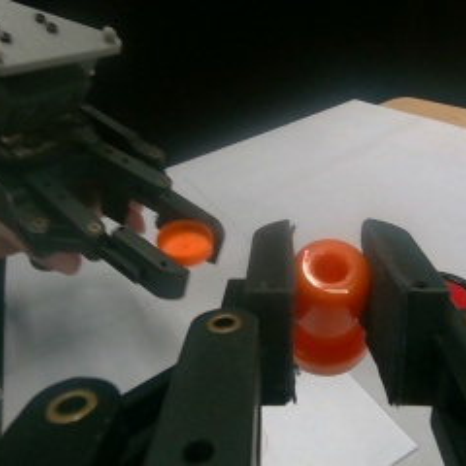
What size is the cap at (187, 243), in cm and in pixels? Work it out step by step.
True size: about 2.7 cm
Endpoints: (156, 243), (214, 243)
Size in the image = 214 - 156 = 58 px
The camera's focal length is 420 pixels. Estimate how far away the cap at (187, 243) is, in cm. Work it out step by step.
Depth = focal length * true size / size in the image = 420 * 2.7 / 58 = 19.6 cm
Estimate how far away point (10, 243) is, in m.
0.24
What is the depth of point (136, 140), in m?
0.23
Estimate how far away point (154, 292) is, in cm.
19.1
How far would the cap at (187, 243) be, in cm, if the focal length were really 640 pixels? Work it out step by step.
Depth = focal length * true size / size in the image = 640 * 2.7 / 58 = 29.8 cm
